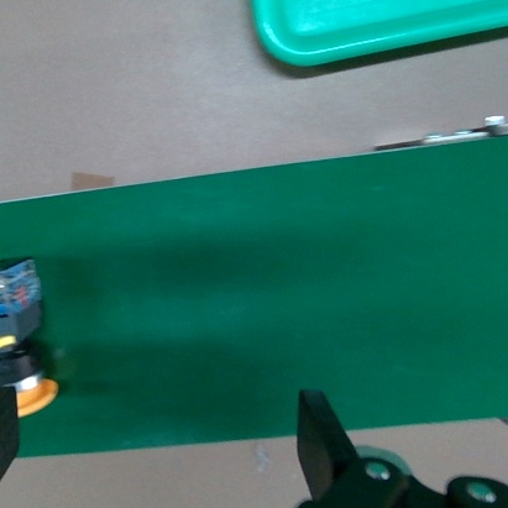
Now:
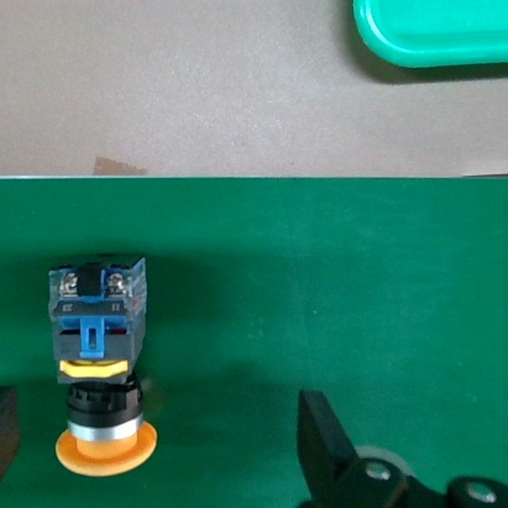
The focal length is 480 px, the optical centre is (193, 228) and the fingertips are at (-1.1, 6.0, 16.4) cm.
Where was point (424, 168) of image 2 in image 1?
[341, 145]
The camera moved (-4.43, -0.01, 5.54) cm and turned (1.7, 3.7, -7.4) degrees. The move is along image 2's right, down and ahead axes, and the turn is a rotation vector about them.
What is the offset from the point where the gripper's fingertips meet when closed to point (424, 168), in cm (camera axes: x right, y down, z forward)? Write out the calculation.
Same point in image 1: (341, 145)
Lens distortion: small
Corrected for the turn = (341, 145) rotated by (-1.7, -3.7, 7.4) degrees = (315, 178)
Shift in x = 315 - 424 = -109 px
Pixels from centre = 315 - 193 = 122 px
Depth = (focal length × move right - pixels from centre × move ahead) / shift = (480 × (-4.43) - 122 × 5.54) / (-109) = (-2126.4 - 675.88) / (-109) = -2802.28 / (-109) = 25.7 cm
Right of the camera = (x - centre x) × depth / focal length = (424 - 193) × 25.7 / 480 = 12.4 cm
Down from the camera = (y - centre y) × depth / focal length = (168 - 228) × 25.7 / 480 = -3.2 cm
Offset = (right, down, depth) - fingertips = (12.4, -3.2, 25.7) - (-1.1, 6.0, 16.4) = (13.5, -9.2, 9.3) cm
Between the fingers? no
